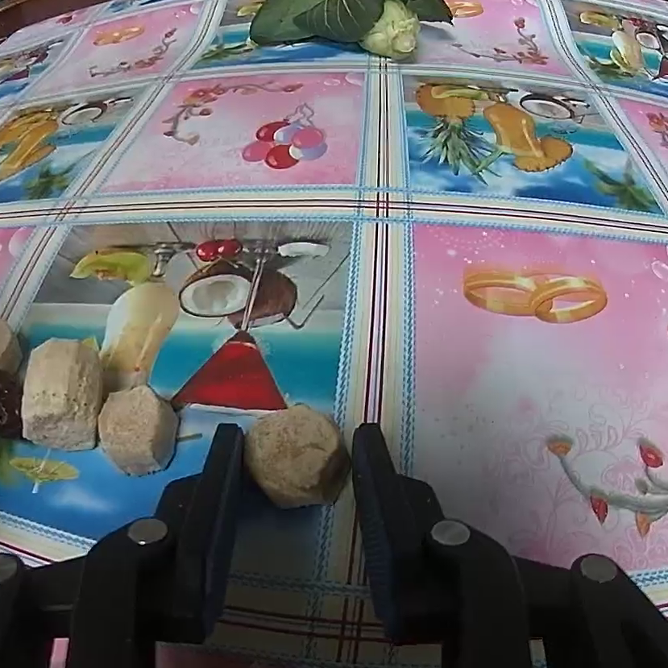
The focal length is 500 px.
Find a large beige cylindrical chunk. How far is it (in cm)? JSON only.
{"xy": [298, 462], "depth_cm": 11.1}
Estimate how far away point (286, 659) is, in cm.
9.5
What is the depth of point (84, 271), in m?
0.184
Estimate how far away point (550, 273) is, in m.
0.159
